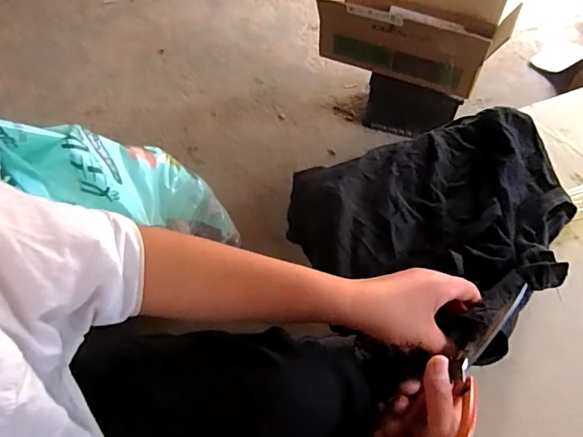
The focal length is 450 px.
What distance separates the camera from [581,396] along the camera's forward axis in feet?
1.52

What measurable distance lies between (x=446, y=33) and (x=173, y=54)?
2.872 ft

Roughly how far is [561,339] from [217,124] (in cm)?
101.6

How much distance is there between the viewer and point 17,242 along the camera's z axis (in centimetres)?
26.2

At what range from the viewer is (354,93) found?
1.32m

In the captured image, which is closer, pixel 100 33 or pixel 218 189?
pixel 218 189

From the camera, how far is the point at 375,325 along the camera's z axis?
0.38 m

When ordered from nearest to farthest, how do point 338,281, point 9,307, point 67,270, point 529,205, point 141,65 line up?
point 9,307 → point 67,270 → point 338,281 → point 529,205 → point 141,65

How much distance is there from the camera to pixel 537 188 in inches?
22.06

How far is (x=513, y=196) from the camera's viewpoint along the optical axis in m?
0.55

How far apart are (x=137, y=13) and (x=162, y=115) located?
448mm

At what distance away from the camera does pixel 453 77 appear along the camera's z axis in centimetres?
99.6

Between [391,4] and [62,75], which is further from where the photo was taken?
[62,75]

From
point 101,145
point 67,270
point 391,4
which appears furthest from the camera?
point 391,4

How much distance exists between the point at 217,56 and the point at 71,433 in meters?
1.30

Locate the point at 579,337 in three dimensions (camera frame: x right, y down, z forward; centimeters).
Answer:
(31.1, 12.8, 48.9)

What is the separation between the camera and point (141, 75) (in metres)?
1.40

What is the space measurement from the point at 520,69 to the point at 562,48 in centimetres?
15.3

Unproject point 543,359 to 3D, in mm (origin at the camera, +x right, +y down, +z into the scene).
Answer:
(267, 148, 481)

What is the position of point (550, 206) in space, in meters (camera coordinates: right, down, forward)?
(0.307, -0.015, 0.536)

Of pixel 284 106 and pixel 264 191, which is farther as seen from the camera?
pixel 284 106

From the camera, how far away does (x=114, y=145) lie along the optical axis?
0.78 meters

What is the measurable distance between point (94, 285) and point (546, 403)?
0.45m
